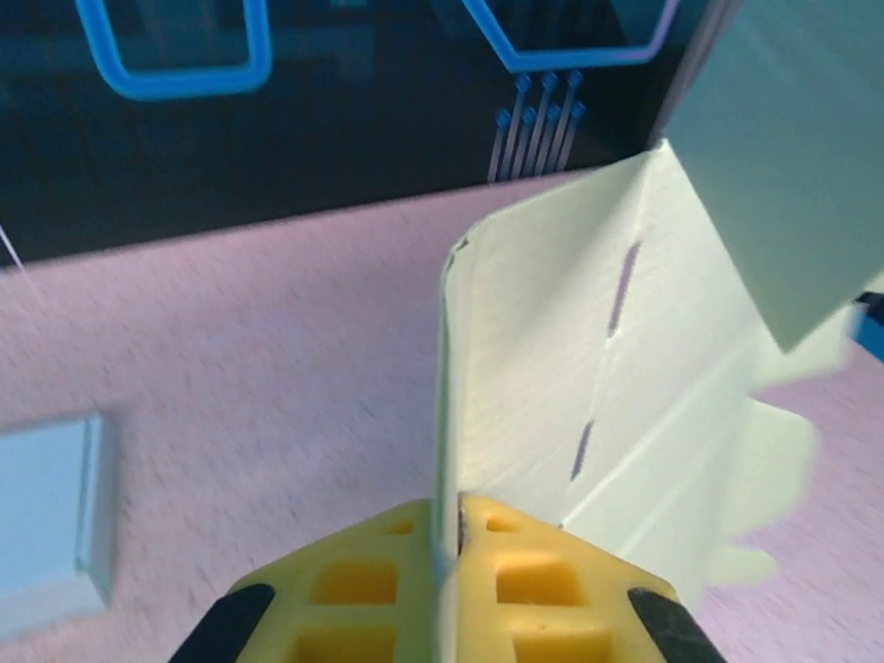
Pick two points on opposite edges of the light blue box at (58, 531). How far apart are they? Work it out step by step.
True size ≈ 11.3 cm
Opposite edges: (58, 421), (58, 620)
Size in the image = 620 − 421 = 199 px
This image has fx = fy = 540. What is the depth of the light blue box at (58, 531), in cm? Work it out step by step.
Depth = focal length × true size ÷ size in the image = 540 × 11.3 ÷ 199 = 30.7 cm
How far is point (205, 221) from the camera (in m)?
0.53
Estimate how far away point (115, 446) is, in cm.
37.3
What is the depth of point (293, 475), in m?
0.38
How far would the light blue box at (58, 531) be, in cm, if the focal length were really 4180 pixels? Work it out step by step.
Depth = focal length × true size ÷ size in the image = 4180 × 11.3 ÷ 199 = 237.4 cm
